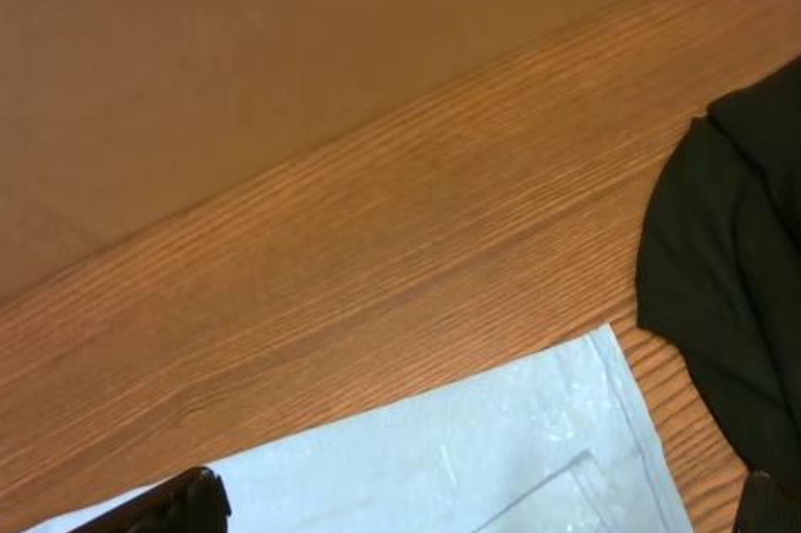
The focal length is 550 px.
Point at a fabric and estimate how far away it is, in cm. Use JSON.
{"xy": [483, 493], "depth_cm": 33.6}
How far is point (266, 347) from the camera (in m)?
0.395
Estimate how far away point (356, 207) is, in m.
0.440
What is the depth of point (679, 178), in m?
0.408
